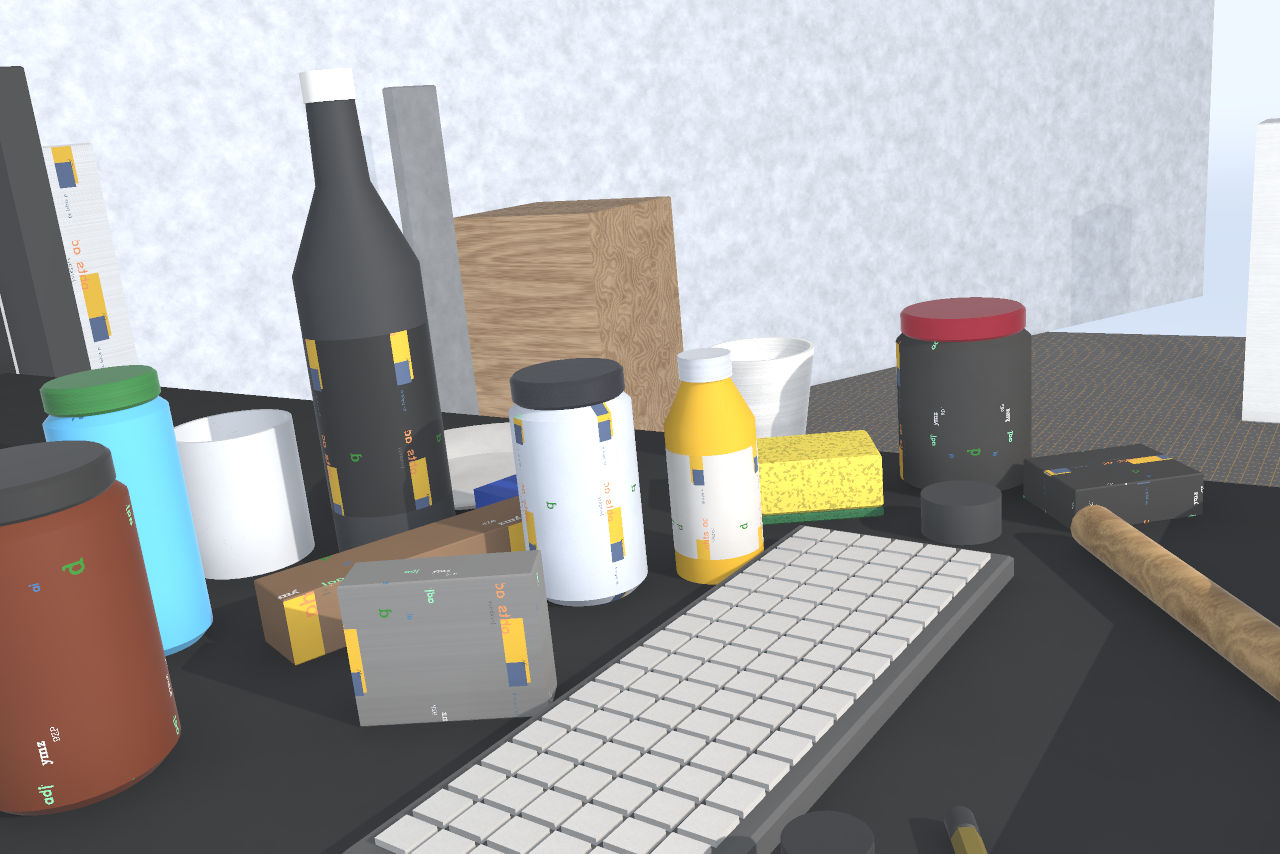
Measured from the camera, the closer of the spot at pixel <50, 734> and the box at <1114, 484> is the spot at pixel <50, 734>.
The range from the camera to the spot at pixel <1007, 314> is 718 mm.
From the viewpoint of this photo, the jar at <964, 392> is 722 mm away.
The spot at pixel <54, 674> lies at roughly 466 mm from the camera.
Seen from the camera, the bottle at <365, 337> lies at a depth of 668 mm.
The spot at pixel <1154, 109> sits 4971 mm from the camera.
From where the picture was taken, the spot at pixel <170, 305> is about 3268 mm away.
